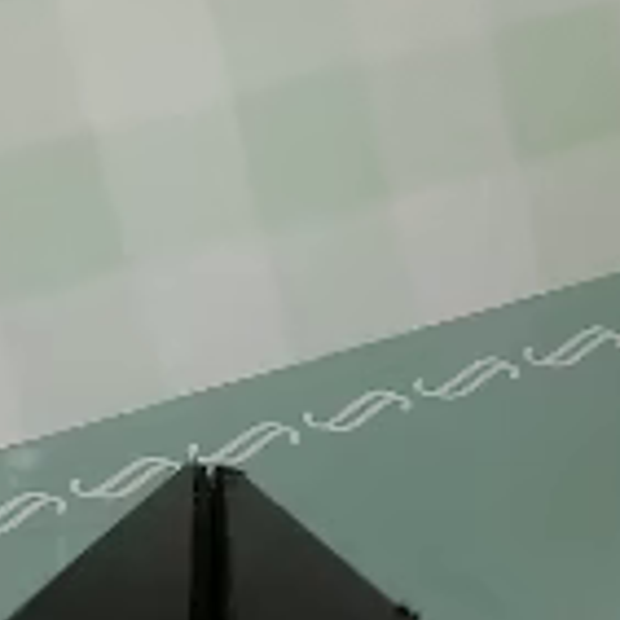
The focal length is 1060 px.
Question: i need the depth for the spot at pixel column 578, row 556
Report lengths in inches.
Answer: around 13.0 inches

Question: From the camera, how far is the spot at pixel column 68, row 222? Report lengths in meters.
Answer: around 0.287 meters

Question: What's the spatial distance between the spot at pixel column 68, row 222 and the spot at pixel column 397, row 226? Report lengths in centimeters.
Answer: around 9.4 centimeters

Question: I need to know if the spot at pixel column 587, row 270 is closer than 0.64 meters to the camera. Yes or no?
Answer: yes

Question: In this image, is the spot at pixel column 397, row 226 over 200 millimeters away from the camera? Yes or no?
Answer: yes

